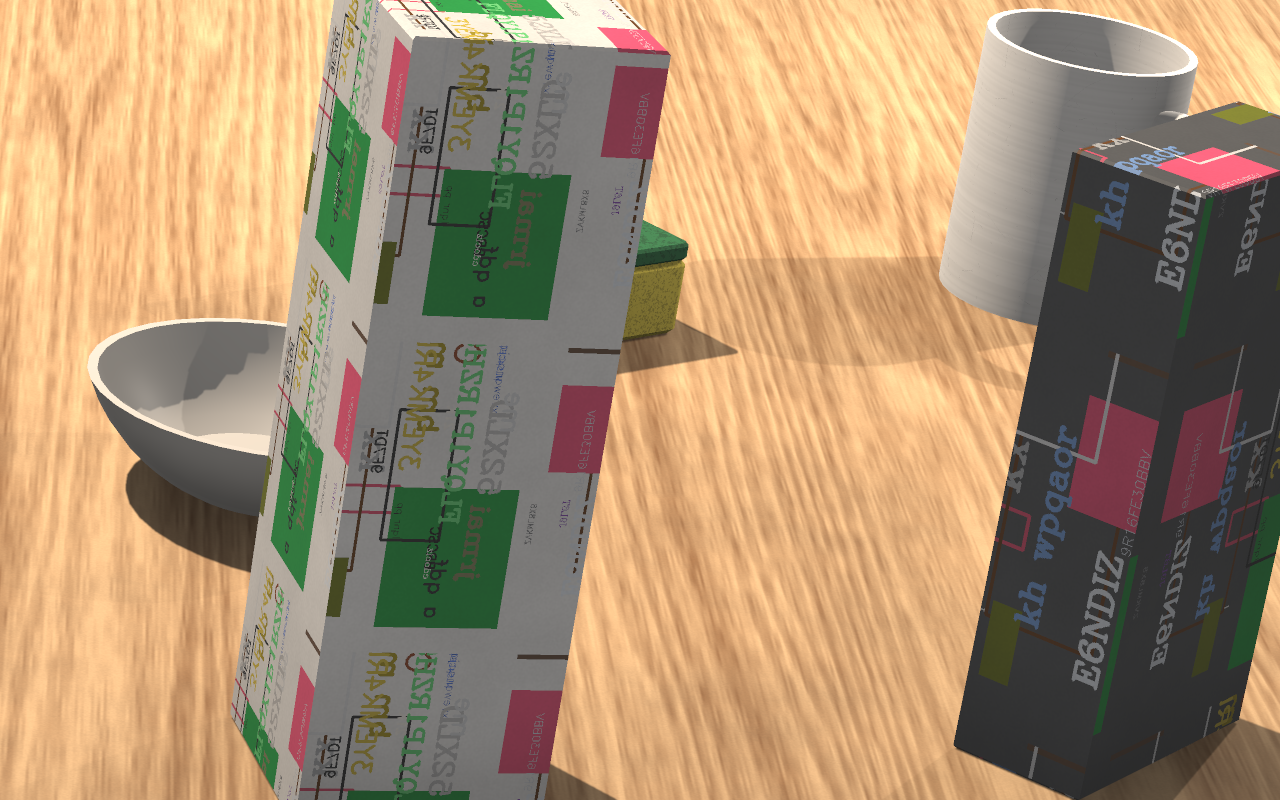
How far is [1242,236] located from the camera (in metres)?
1.32

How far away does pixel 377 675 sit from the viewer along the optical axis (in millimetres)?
1253

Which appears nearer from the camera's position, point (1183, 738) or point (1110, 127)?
point (1183, 738)

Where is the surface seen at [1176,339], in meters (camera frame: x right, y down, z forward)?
(0.141, -0.016, 1.310)

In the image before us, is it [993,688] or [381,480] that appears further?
[993,688]

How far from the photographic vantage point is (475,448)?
48.71 inches

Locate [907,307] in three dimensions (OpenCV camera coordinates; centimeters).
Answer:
(9.3, -3.2, 172.8)

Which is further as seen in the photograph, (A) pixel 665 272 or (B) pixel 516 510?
(A) pixel 665 272

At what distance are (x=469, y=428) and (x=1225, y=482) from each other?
0.24 metres

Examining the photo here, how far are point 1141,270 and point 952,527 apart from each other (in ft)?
0.78

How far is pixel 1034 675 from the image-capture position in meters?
1.36

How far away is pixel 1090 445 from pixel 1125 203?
0.07 metres

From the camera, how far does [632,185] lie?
48.16 inches

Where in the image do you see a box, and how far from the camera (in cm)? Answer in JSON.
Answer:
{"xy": [1139, 462], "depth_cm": 132.4}

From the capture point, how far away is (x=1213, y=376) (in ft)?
4.38

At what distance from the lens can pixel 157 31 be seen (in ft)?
6.20

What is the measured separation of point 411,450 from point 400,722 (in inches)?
2.95

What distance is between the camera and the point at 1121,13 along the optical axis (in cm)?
214.5
